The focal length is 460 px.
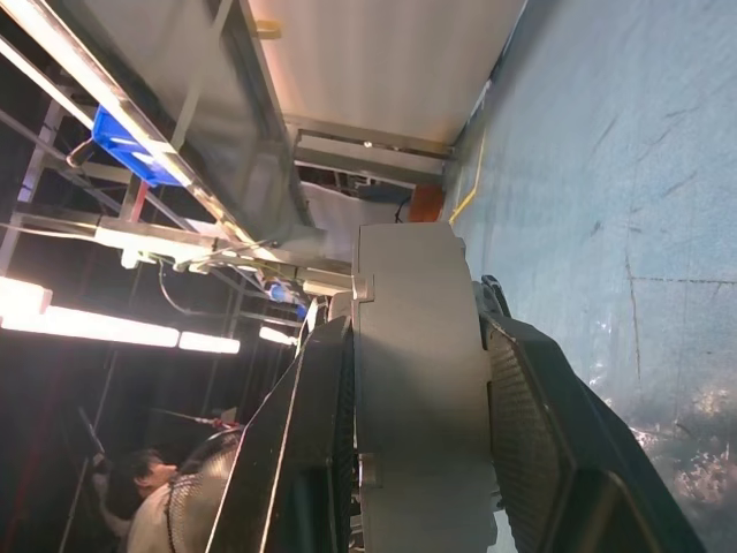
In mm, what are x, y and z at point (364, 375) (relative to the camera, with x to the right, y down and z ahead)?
(1, 18, 84)

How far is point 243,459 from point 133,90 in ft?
1.697

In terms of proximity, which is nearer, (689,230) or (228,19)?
(689,230)

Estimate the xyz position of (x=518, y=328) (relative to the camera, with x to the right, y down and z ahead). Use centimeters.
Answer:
(2.8, 0.9, 8.2)

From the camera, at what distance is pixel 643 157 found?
0.751ft

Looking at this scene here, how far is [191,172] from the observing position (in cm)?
66.7

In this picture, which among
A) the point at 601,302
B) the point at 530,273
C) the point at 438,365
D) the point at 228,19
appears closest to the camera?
the point at 438,365

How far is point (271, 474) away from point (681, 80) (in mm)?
249

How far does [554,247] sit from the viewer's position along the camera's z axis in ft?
1.074

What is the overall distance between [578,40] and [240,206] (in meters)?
0.661

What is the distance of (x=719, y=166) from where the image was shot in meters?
0.174

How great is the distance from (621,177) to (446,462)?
22.5cm

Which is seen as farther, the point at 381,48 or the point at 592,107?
the point at 381,48

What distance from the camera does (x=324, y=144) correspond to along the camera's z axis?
103.1cm

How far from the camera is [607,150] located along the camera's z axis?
26.9 cm

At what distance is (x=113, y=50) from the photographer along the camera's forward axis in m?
0.433

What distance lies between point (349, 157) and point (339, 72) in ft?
0.760

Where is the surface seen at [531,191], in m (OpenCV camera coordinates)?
(0.153, -0.078, 0.408)

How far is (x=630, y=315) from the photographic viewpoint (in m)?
0.213

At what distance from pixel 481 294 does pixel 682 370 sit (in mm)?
127

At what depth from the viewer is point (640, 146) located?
0.763 feet

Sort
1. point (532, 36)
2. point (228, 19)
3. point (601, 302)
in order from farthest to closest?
point (228, 19)
point (532, 36)
point (601, 302)

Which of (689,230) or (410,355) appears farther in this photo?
(689,230)
